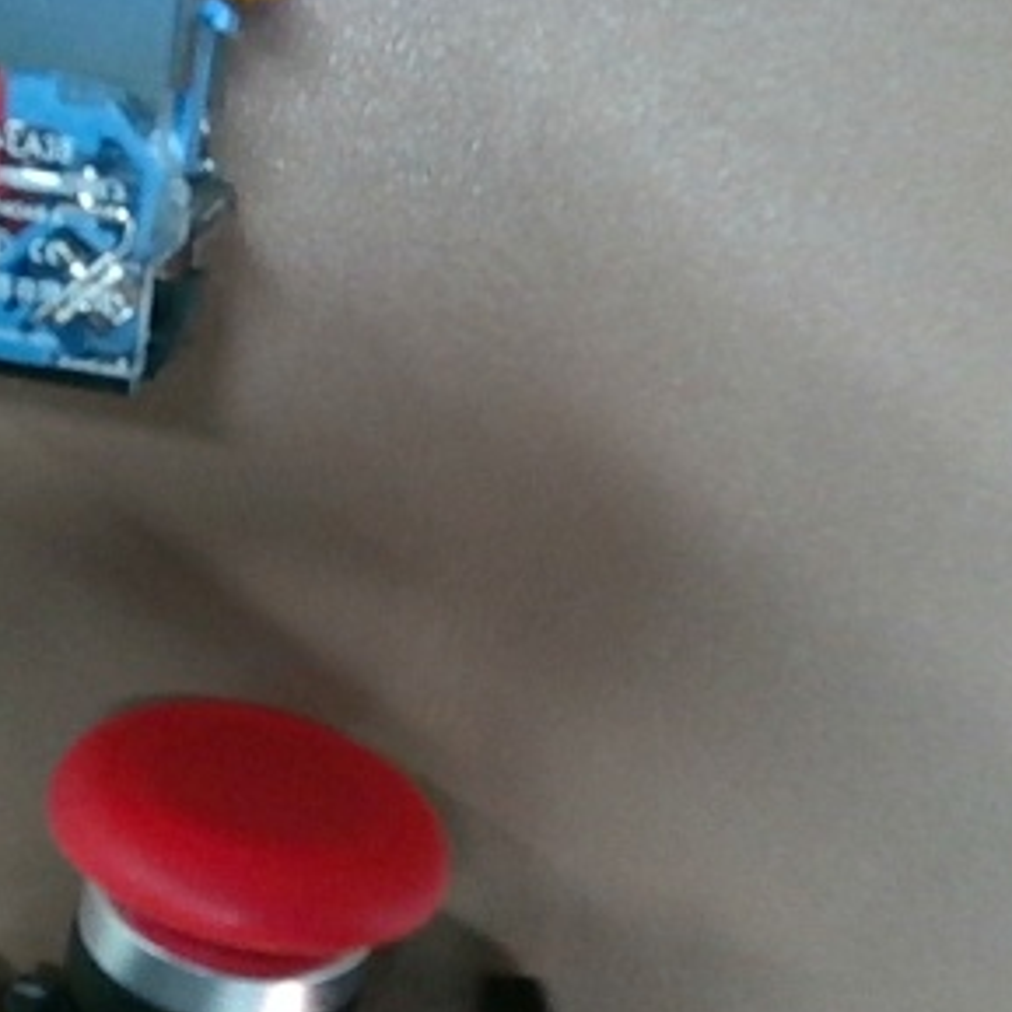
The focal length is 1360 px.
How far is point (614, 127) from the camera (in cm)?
13.2
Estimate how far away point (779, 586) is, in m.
0.142
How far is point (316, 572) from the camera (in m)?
0.144
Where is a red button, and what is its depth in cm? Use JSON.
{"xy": [271, 849], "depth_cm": 12.1}
